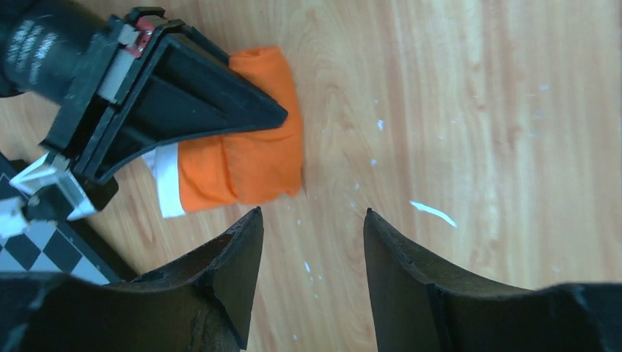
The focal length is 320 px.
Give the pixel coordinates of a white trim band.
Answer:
(166, 180)

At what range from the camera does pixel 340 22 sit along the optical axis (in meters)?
0.207

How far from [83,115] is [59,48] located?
0.112 feet

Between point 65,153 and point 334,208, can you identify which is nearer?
point 65,153

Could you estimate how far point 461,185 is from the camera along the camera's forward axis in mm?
212

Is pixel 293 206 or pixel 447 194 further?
pixel 293 206

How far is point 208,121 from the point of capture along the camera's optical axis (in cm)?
19.4

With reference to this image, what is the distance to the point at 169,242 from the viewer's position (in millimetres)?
285

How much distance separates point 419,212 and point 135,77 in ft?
0.635

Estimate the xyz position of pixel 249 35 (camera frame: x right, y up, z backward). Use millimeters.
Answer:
(-47, 102, -224)

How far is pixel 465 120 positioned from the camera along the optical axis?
0.202m

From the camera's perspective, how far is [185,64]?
176mm

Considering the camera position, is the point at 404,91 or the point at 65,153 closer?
the point at 65,153

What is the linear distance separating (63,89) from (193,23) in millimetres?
104

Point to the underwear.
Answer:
[257,150]

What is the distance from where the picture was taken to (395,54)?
203 mm

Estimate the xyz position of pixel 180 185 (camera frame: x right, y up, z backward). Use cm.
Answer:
(-10.1, -0.5, -23.4)

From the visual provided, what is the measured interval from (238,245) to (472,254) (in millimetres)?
184

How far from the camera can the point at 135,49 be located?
0.529ft
